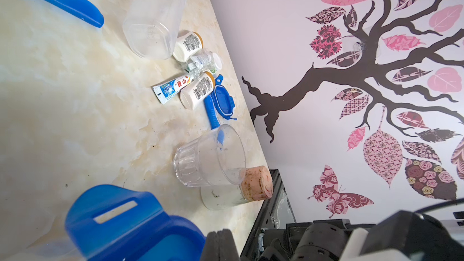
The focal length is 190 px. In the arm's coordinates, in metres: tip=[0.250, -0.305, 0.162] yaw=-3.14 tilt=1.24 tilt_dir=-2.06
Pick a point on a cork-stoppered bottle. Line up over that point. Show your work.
Cork-stoppered bottle: pixel (256, 183)
Where the gripper would land: (80, 246)
Gap right in the picture ≈ 0.174 m
Gap up in the picture ≈ 0.079 m
Picture right, in the arm's axes = (cos(yaw), sin(yaw)) = (cos(-3.14), sin(-3.14)) = (-1.000, -0.002)
Picture up, in the arm's axes = (-sin(yaw), cos(yaw)) = (0.002, -1.000)
Move = gap right · picture right + gap up · picture up = 0.174 · (-1.000, -0.002) + 0.079 · (0.002, -1.000) = (-0.174, -0.079) m
Target = tip + move = (0.250, -0.305) + (-0.174, -0.079) = (0.076, -0.384) m
Length of the move = √((-0.174)² + (-0.079)²) = 0.191 m
Lined up already (within 0.02 m)? 0.191 ≥ 0.02, so no
